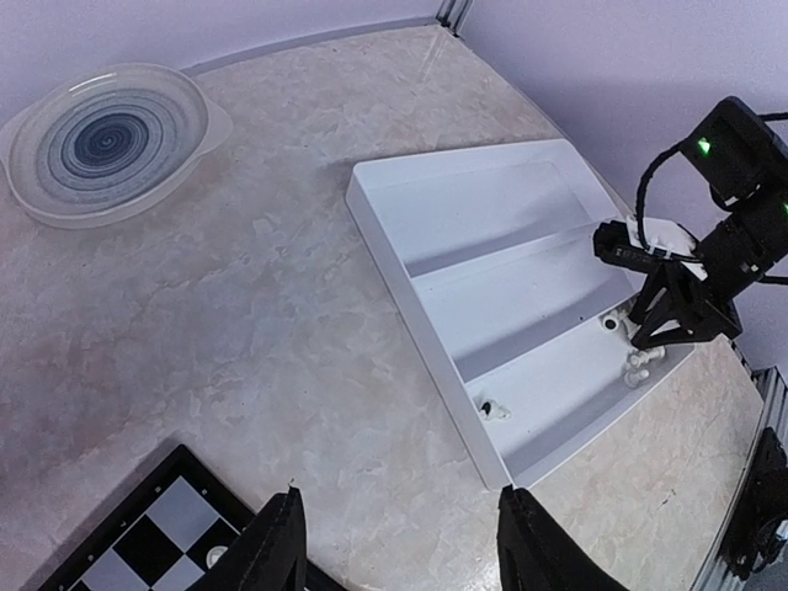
Straight-line range from the fingertips to the white tray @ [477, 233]: 12 in.
